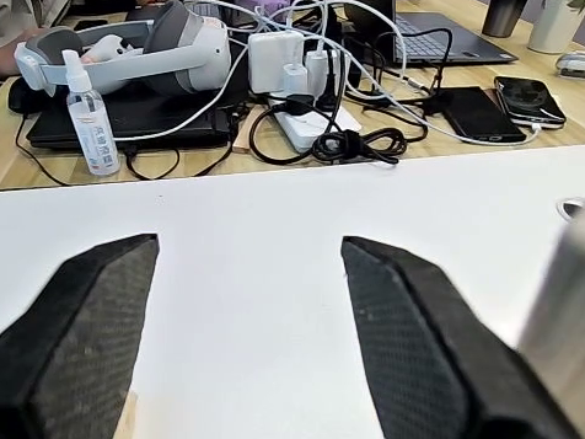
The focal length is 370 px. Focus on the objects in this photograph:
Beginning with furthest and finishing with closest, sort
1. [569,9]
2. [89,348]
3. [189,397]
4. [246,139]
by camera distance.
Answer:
[569,9]
[246,139]
[189,397]
[89,348]

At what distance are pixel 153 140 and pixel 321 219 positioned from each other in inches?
10.06

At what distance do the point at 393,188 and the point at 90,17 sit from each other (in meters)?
0.953

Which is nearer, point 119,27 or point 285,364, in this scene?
point 285,364

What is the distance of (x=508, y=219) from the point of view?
1.367 ft

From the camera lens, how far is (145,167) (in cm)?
46.4

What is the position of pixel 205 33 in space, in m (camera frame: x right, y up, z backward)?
(-0.121, 0.256, -0.516)

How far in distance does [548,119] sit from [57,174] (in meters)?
0.678

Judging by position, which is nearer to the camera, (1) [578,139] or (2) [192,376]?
(2) [192,376]

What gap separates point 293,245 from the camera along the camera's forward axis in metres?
0.365

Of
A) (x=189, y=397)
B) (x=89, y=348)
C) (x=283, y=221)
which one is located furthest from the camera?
(x=283, y=221)

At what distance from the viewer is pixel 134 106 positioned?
53.1cm

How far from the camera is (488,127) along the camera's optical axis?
0.566m

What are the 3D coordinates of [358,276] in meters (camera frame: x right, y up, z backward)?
(0.016, -0.014, -0.093)

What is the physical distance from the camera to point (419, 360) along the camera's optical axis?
0.063 meters

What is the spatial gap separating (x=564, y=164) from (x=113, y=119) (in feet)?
1.923

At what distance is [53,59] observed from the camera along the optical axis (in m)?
0.499

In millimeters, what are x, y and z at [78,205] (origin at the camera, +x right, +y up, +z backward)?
(-235, 15, -386)

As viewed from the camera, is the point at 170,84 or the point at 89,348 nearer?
the point at 89,348

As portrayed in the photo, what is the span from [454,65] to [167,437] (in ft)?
2.610

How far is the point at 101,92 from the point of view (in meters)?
0.536

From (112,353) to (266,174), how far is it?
1.287 ft

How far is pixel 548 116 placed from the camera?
0.589 meters
